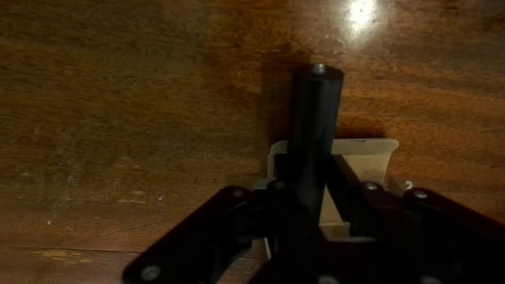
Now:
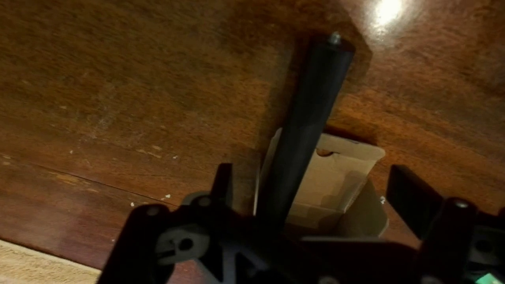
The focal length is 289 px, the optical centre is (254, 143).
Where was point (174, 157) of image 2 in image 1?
[160, 198]
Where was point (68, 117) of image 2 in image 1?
[34, 184]
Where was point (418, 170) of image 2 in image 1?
[439, 138]
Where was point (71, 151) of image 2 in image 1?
[48, 222]
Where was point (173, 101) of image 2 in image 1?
[138, 134]
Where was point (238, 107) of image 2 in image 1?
[209, 120]
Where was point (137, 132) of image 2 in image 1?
[111, 180]
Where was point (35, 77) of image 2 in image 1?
out of view
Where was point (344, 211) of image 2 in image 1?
hidden
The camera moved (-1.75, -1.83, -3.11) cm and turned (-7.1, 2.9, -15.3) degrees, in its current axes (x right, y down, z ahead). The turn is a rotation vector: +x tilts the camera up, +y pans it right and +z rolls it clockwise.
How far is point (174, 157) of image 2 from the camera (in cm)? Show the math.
In image 1: (160, 198)
Lens distortion: small
Without the rotation = (160, 198) rotated by (7.1, -2.9, 15.3) degrees = (138, 134)
Shift in x = 138 - 174 = -36 px
Pixels from centre = 138 - 254 = -116 px
Depth = (focal length * move right - pixels from centre * move ahead) / shift = (289 * (-1.75) - (-116) * (-3.11)) / (-36) = (-505.75 - 360.76) / (-36) = -866.51 / (-36) = 24.1 cm
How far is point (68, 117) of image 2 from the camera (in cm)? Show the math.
In image 1: (34, 184)
Lens distortion: small
Without the rotation = (34, 184) rotated by (7.1, -2.9, 15.3) degrees = (11, 85)
Shift in x = 11 - 68 = -57 px
Pixels from centre = 11 - 254 = -243 px
Depth = (focal length * move right - pixels from centre * move ahead) / shift = (289 * (-1.75) - (-243) * (-3.11)) / (-57) = (-505.75 - 755.73) / (-57) = -1261.48 / (-57) = 22.1 cm
